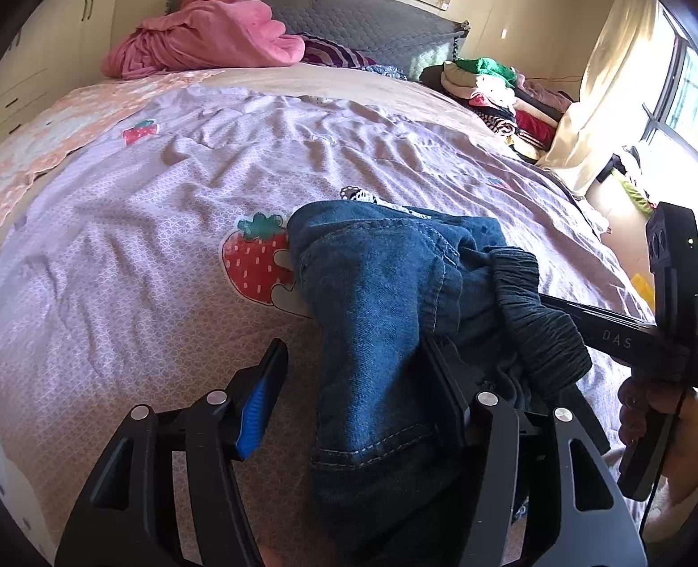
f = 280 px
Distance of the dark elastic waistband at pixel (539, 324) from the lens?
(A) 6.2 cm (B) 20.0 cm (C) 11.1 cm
C
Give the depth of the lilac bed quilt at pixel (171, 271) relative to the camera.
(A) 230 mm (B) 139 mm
B
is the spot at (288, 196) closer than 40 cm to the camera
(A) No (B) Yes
B
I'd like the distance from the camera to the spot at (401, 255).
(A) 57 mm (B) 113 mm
B
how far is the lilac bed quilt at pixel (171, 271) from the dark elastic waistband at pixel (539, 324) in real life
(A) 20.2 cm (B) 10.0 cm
A
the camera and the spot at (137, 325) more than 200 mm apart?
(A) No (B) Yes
A
